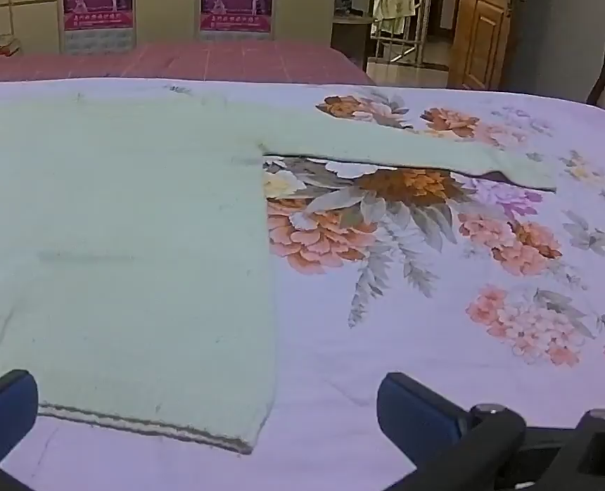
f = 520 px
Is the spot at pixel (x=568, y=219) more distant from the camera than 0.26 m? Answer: Yes.
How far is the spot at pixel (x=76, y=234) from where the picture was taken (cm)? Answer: 38.3 cm.
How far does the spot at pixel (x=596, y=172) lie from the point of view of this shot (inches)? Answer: 23.3 in.
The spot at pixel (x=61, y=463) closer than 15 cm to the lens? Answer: No.
